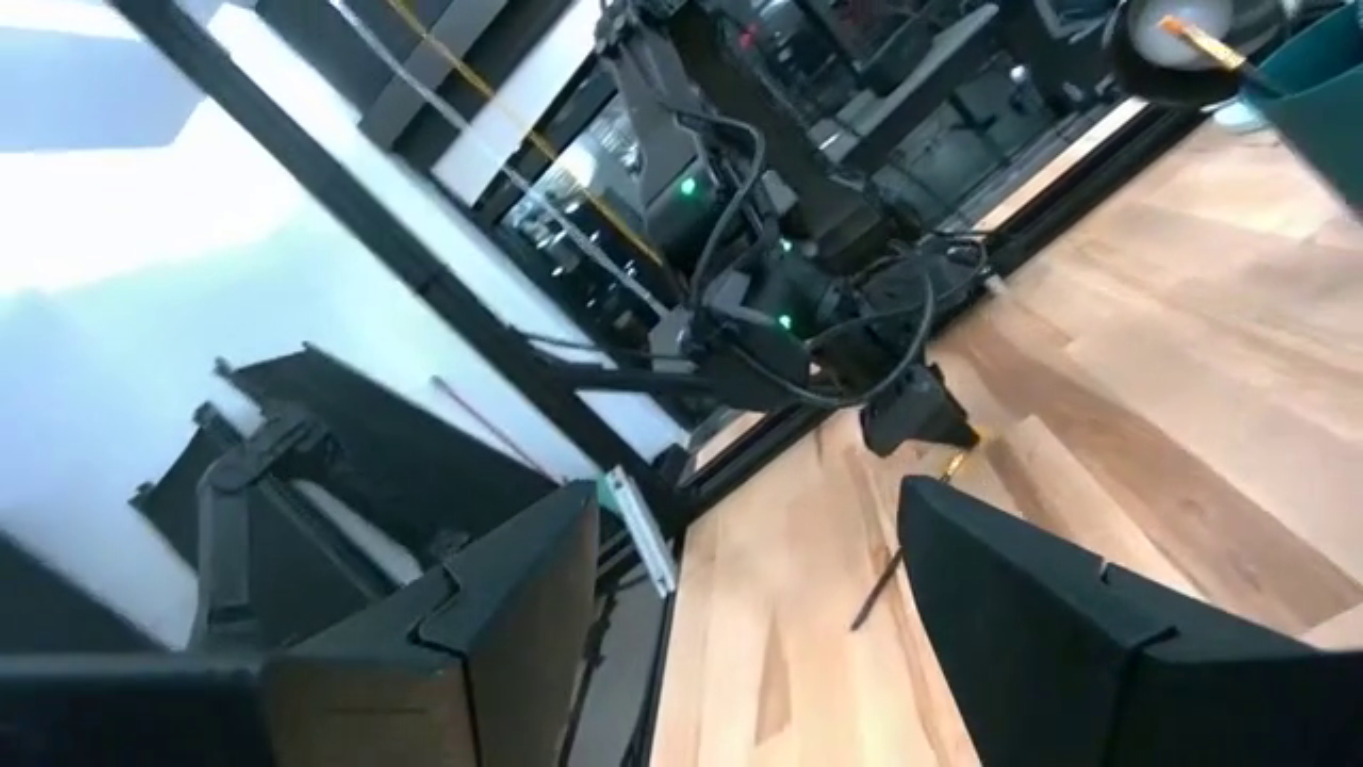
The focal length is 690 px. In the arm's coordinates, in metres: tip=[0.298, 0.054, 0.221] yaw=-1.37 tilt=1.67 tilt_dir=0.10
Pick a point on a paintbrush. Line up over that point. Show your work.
Paintbrush: pixel (1223, 54)
Going straight down, the gripper lands: below the picture
Offset right in the picture: about 0.299 m
Offset up in the picture: about 0.304 m
Picture right, in the arm's axes = (cos(yaw), sin(yaw)) = (cos(-1.37), sin(-1.37)) = (0.199, -0.980)
Picture up, in the arm's axes = (-sin(yaw), cos(yaw)) = (0.980, 0.199)
Move = offset right * picture right + offset up * picture up = 0.299 * (0.199, -0.980) + 0.304 * (0.980, 0.199) = (0.357, -0.233) m
Target = tip + move = (0.298, 0.054) + (0.357, -0.233) = (0.655, -0.179) m
Length of the move = sqrt(0.357^2 + (-0.233)^2) = 0.426 m
Lined up before moving (within 0.02 m)? 0.426 >= 0.02, so no
